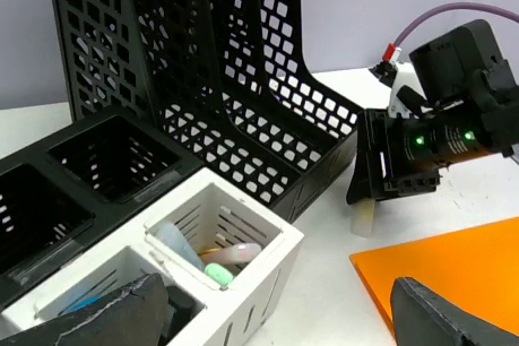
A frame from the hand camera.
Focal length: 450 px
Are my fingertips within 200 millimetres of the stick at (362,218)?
no
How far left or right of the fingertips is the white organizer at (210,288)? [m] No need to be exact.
left by 0.05 metres
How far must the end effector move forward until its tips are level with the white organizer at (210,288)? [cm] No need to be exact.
~8 centimetres
